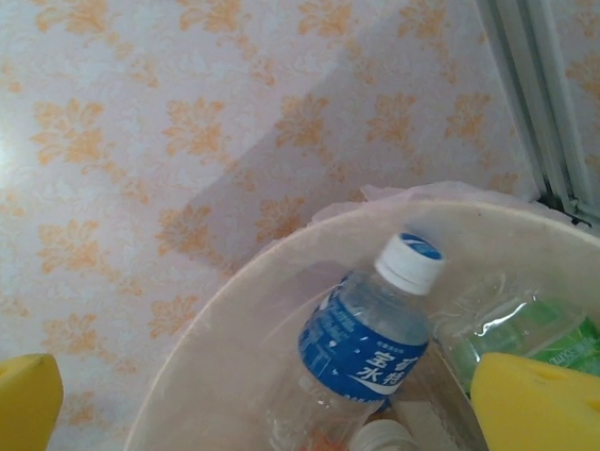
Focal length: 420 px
1. Counting pixel rows from the top of the image, which of the bottle at x=362, y=339 or the white cap at x=410, y=263 has the lower row index?
The white cap
2. From the camera's view, which side of the white cap at x=410, y=263, right or left, is nearer to the gripper?
Left
